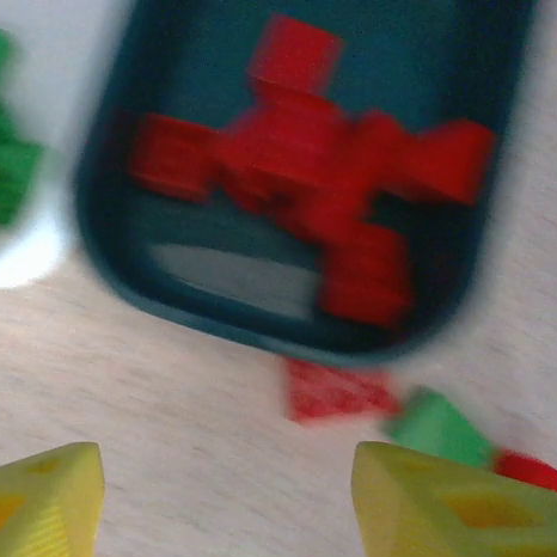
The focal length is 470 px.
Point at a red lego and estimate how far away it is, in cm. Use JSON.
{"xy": [172, 160], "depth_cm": 22.1}
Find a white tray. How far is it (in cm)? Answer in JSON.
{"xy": [68, 38], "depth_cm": 25.0}
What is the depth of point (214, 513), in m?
0.223
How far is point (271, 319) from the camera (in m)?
0.231
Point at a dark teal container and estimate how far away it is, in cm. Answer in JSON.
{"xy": [212, 268], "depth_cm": 23.6}
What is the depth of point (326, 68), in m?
0.248
